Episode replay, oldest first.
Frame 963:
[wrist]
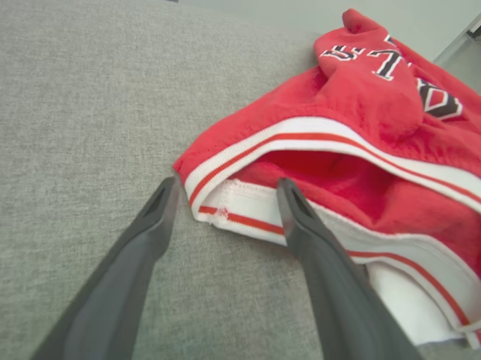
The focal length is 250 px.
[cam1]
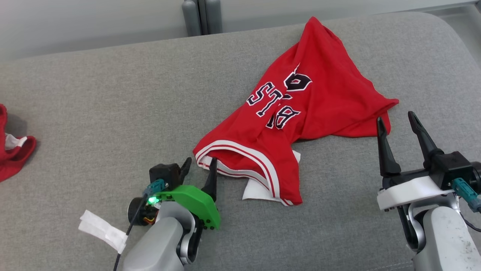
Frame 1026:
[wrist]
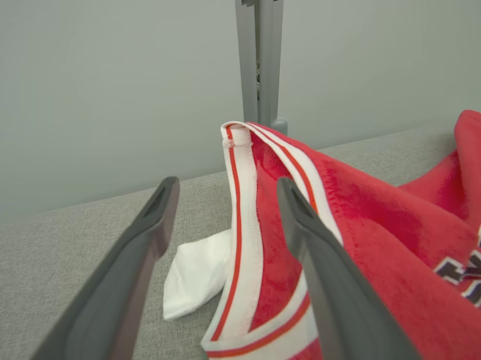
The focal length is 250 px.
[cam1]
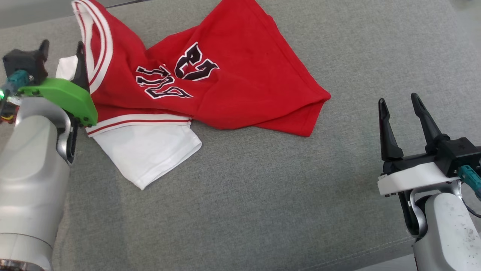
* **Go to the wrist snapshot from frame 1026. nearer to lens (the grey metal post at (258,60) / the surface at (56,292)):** surface at (56,292)
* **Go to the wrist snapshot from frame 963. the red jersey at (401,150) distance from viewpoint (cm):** 12
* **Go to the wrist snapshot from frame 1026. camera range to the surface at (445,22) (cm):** 49
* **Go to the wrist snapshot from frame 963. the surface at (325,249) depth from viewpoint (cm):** 7
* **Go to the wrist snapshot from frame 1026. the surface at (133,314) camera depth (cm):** 6
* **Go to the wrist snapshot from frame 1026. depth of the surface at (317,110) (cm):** 55
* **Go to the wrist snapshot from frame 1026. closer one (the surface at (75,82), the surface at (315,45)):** surface at (75,82)
